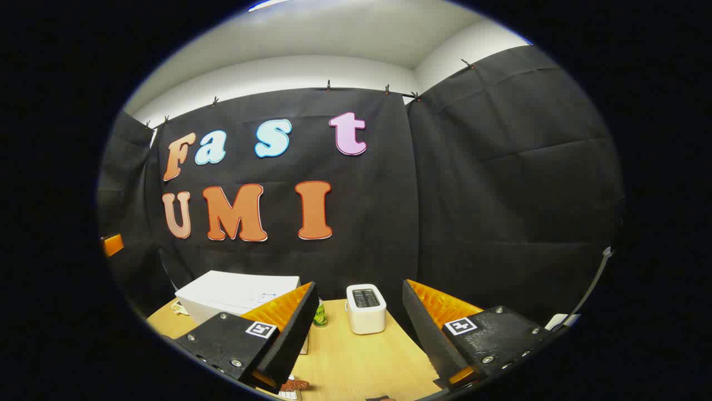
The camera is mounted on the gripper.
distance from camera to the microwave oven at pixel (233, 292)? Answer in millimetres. The depth is 416 mm.
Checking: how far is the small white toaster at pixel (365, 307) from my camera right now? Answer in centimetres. I'd estimate 50.4 cm.
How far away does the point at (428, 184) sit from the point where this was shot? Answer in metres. 0.932 m.
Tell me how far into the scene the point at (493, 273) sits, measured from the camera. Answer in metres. About 0.528 m.
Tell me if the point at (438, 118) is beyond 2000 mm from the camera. No.
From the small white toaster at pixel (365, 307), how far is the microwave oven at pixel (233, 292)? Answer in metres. Close to 0.454 m.
